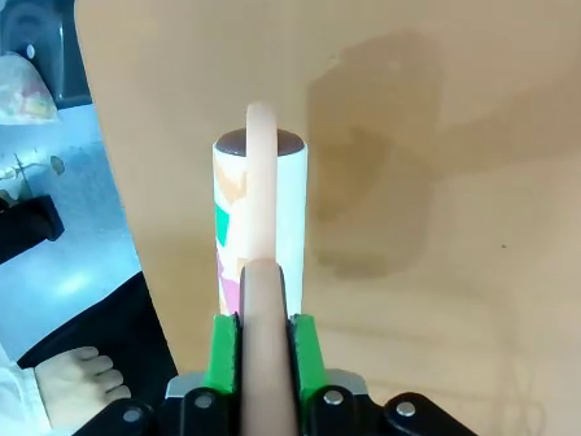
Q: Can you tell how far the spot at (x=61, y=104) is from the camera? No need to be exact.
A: 38 in
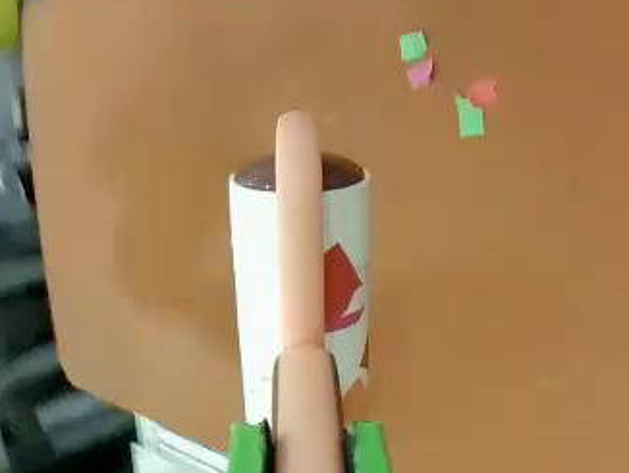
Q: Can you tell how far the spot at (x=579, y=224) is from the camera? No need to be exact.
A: 18 in
